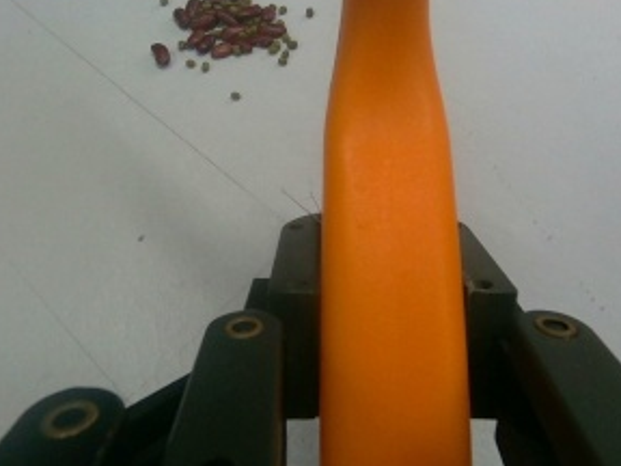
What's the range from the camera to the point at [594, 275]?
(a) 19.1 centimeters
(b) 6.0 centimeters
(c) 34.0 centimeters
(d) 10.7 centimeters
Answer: a
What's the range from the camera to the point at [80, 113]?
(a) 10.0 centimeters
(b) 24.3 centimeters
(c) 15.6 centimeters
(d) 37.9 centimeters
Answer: b
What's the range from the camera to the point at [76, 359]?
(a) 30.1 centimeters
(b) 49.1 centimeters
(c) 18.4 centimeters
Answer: c
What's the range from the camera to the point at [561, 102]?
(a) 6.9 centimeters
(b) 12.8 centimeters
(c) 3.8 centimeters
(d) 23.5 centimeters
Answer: d
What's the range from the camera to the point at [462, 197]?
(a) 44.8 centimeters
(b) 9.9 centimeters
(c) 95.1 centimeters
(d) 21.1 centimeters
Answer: d
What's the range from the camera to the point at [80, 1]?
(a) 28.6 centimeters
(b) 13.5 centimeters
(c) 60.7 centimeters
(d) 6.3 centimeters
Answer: a
